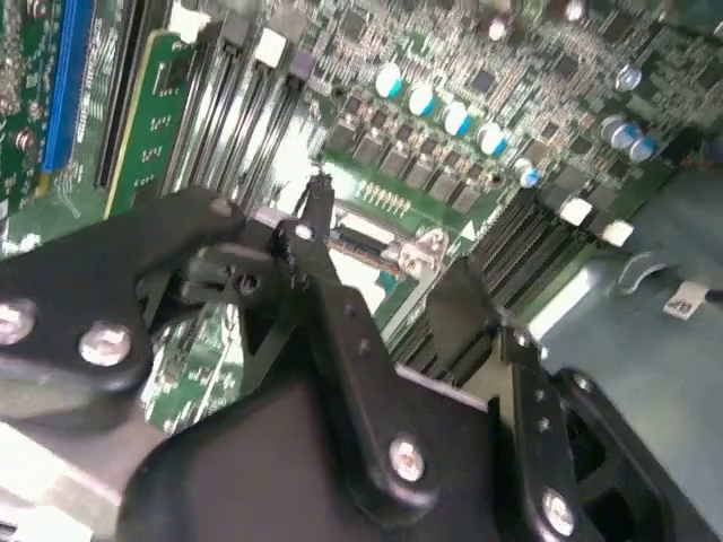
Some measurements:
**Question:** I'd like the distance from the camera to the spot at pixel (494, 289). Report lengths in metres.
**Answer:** 0.196 metres.

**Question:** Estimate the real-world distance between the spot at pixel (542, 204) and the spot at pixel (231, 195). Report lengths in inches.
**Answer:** 4.5 inches.

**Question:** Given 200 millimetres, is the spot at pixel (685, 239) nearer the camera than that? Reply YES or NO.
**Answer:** YES.

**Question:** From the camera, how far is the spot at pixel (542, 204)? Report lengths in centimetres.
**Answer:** 15.6 centimetres.

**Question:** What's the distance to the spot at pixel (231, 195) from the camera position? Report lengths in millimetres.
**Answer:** 172 millimetres.

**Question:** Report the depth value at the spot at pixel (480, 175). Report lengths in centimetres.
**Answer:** 16.6 centimetres.

